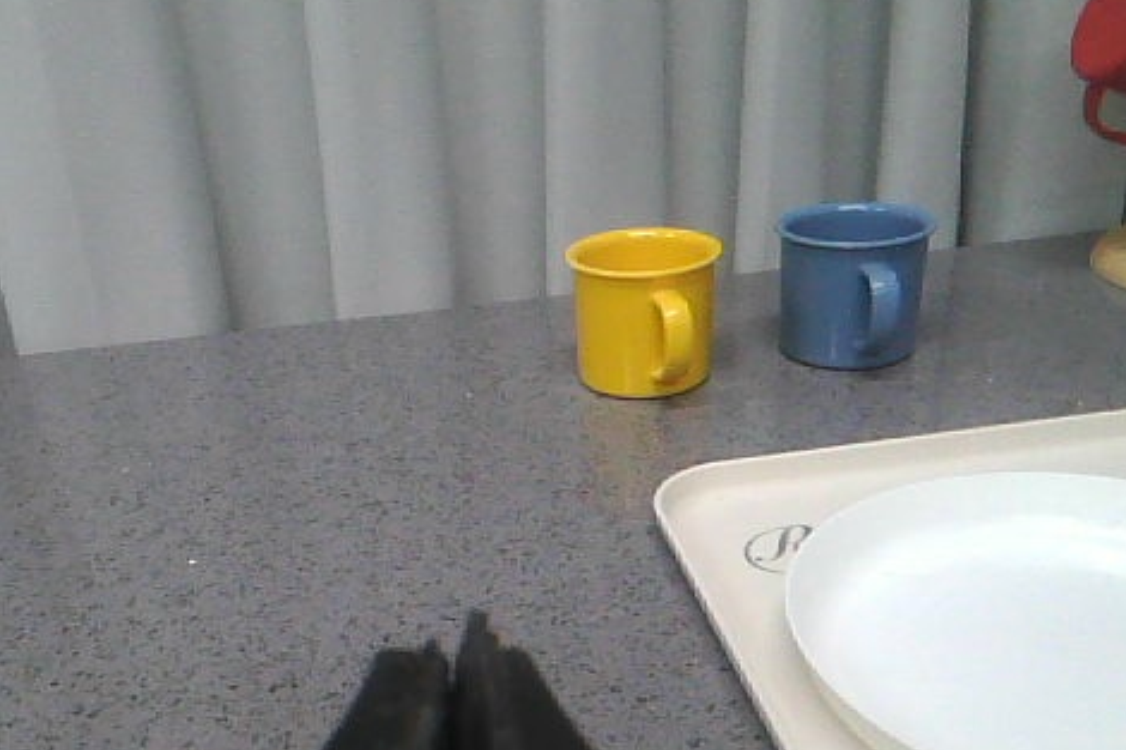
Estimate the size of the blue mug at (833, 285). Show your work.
True span ≈ 6.6 cm
Opposite edges: (782, 285), (921, 285)
Span in the image = 921 − 782 = 139 px
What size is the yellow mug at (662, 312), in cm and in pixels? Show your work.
True span ≈ 6.6 cm
Opposite edges: (576, 312), (712, 312)
Span in the image = 712 − 576 = 136 px
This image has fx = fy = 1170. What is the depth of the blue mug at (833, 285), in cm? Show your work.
Depth = focal length × true span / span in the image = 1170 × 6.6 / 139 = 55.6 cm
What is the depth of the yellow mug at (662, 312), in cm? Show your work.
Depth = focal length × true span / span in the image = 1170 × 6.6 / 136 = 56.8 cm
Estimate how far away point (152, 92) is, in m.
0.66
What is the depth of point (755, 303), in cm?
70.0
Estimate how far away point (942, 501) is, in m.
0.44
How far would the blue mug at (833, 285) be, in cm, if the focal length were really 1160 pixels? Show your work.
Depth = focal length × true span / span in the image = 1160 × 6.6 / 139 = 55.1 cm
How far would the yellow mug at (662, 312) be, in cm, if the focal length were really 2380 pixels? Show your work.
Depth = focal length × true span / span in the image = 2380 × 6.6 / 136 = 115.5 cm
